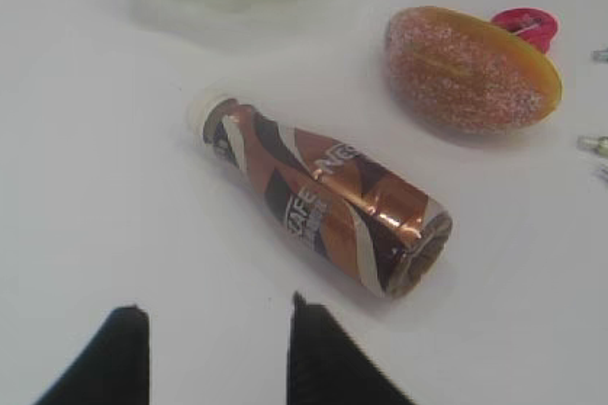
Query: Is the tool tip left of the bread at (469,66)?
1: Yes
2: No
Result: 1
Query: how much do we shift the wrist sideways to center the fingers on the bottle at (328,195)
1: left: 59 millimeters
2: right: 59 millimeters
Result: 2
Query: How far ahead of your fingertips is the bread at (469,66), counting only the way the gripper faces?
1: 314 millimeters
2: 188 millimeters
3: 884 millimeters
4: 527 millimeters
Result: 1
Query: How far forward of the tool tip is the bottle at (328,195), along the tool axis?
1: 366 millimeters
2: 235 millimeters
Result: 2
